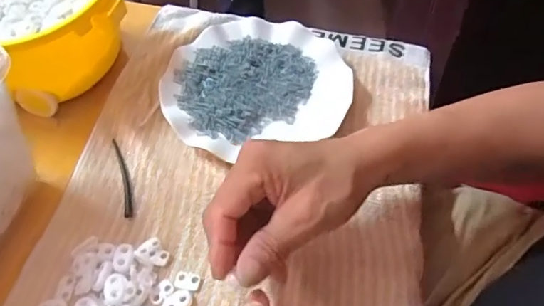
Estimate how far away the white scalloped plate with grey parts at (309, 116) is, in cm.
49.0
